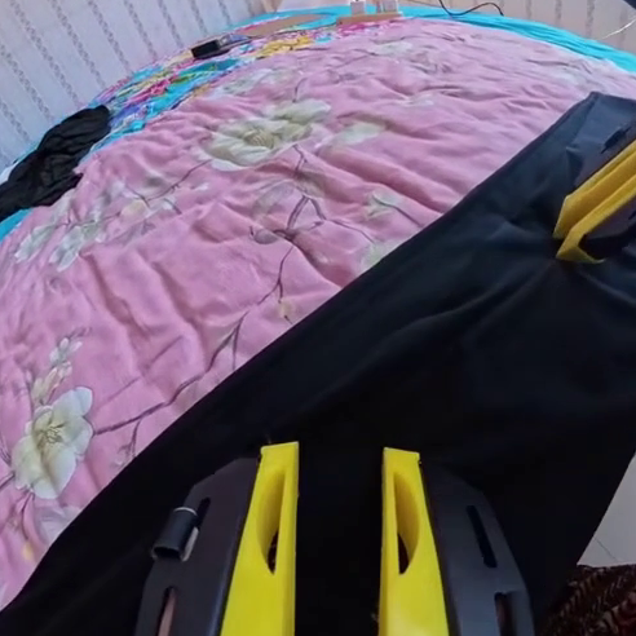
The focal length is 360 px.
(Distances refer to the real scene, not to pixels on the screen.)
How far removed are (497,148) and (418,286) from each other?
22.3 cm

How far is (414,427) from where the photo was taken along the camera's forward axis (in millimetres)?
192

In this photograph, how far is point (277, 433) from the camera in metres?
0.204

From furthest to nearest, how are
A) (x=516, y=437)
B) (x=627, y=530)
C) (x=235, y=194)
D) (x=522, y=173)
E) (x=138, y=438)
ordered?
(x=627, y=530), (x=235, y=194), (x=522, y=173), (x=138, y=438), (x=516, y=437)

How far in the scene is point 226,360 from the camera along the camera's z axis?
0.835 feet

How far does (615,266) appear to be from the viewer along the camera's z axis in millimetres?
237

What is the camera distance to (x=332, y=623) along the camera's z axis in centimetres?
13.5

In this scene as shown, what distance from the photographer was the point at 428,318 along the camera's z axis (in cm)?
23.1

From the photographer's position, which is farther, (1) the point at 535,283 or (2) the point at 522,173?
(2) the point at 522,173

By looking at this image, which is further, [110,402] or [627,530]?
[627,530]

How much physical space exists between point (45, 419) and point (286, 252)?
25.7cm

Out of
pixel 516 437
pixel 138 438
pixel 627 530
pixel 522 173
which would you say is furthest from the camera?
pixel 627 530

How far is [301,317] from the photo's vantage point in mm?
264

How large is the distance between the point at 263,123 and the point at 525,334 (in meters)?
0.486

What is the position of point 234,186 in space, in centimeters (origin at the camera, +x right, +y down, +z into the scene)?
(-9.6, -15.8, 42.7)

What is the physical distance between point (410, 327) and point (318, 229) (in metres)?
0.140

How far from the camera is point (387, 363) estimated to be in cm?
21.8

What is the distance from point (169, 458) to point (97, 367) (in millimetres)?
136

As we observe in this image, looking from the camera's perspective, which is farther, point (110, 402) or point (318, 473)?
point (110, 402)

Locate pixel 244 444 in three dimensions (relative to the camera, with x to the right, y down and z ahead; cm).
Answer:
(-4.5, 7.3, 20.6)

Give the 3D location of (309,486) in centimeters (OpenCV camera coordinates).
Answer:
(-0.5, 8.9, 18.1)

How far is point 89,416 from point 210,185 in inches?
12.39

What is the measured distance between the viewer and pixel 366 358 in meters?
0.225
